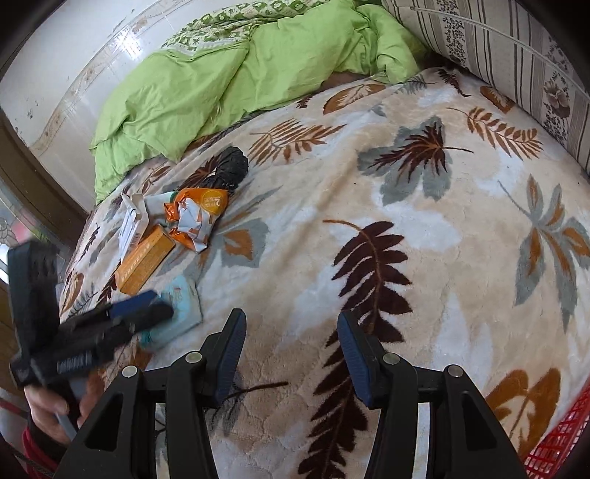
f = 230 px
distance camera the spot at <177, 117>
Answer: around 16.1 inches
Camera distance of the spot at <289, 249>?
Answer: around 7.7 inches
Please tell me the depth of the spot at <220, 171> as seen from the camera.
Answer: around 10.6 inches
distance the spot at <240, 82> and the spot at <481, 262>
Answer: around 22.6 inches
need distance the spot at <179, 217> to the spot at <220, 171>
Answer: around 3.4 inches
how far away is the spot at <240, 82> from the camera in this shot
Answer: around 16.5 inches
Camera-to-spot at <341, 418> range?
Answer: around 4.2 inches
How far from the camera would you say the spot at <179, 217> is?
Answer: around 8.8 inches
